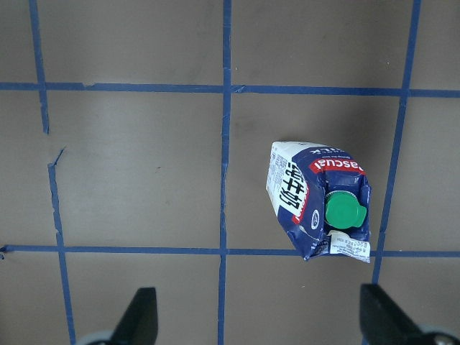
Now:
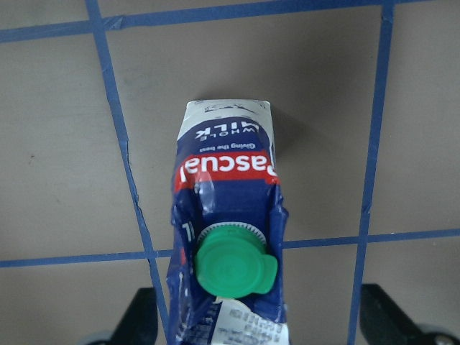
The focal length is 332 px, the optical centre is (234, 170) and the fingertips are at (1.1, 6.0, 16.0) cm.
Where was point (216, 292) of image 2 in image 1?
[334, 224]
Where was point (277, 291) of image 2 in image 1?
[364, 226]
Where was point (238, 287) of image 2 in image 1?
[345, 222]
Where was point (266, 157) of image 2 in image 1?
[356, 162]
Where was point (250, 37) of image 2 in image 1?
[319, 106]
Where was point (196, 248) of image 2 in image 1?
[326, 200]
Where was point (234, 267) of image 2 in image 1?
[345, 210]
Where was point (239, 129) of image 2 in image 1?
[337, 150]
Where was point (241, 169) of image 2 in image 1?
[346, 166]
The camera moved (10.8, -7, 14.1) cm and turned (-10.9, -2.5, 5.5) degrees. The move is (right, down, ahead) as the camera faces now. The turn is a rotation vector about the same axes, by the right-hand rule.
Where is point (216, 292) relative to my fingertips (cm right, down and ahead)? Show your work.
Same point in image 1: (334, 224)
Lens distortion: small
Without the rotation = (334, 224) rotated by (10.9, 2.5, -5.5) degrees = (351, 150)
Parallax in y = 150 − 292 = -142 px
Pixels from centre = 150 − 170 = -20 px
Depth = (focal length × move down − pixels from centre × move ahead) / parallax = (332 × (-7) − (-20) × 14.1) / (-142) = (-2324 − (-282)) / (-142) = -2042 / (-142) = 14.4 cm
Right of the camera = (x − centre x) × depth / focal length = (216 − 234) × 14.4 / 332 = -0.8 cm
Down from the camera = (y − centre y) × depth / focal length = (292 − 170) × 14.4 / 332 = 5.3 cm
From the fingertips = (right, down, depth) − fingertips = (-0.8, 5.3, 14.4) − (1.1, 6.0, 16.0) = (-1.9, -0.7, -1.6) cm
Between the fingers? yes
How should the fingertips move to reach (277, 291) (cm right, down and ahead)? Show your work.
Same point in image 1: (364, 226)
Lens distortion: small
Without the rotation = (364, 226) rotated by (10.9, 2.5, -5.5) degrees = (381, 149)
Parallax in y = 149 − 291 = -142 px
Pixels from centre = 149 − 170 = -21 px
Depth = (focal length × move down − pixels from centre × move ahead) / parallax = (332 × (-7) − (-21) × 14.1) / (-142) = (-2324 − (-296.1)) / (-142) = -2027.9 / (-142) = 14.3 cm
Right of the camera = (x − centre x) × depth / focal length = (277 − 234) × 14.3 / 332 = 1.9 cm
Down from the camera = (y − centre y) × depth / focal length = (291 − 170) × 14.3 / 332 = 5.2 cm
From the fingertips = (right, down, depth) − fingertips = (1.9, 5.2, 14.3) − (1.1, 6.0, 16.0) = (0.8, -0.8, -1.7) cm
Between the fingers? yes
